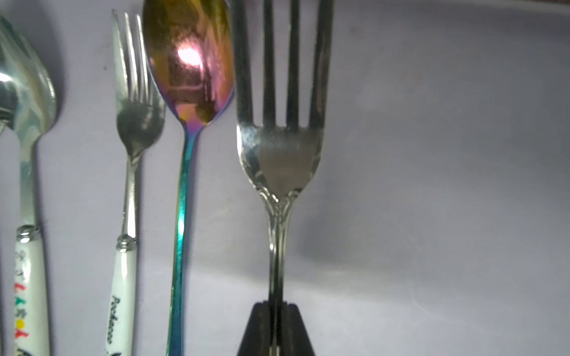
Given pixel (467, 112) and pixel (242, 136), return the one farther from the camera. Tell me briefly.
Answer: Between pixel (467, 112) and pixel (242, 136), the more distant from the lens is pixel (467, 112).
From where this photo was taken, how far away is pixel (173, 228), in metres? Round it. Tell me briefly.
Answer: In this image, the depth of pixel (173, 228) is roughly 0.13 meters.
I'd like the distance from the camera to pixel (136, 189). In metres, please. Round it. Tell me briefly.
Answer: Pixel (136, 189) appears at a camera distance of 0.12 meters.
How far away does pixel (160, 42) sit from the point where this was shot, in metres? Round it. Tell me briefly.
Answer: The camera sees pixel (160, 42) at a depth of 0.09 meters.
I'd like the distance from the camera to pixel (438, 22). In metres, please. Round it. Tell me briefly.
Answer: In this image, the depth of pixel (438, 22) is roughly 0.11 meters.
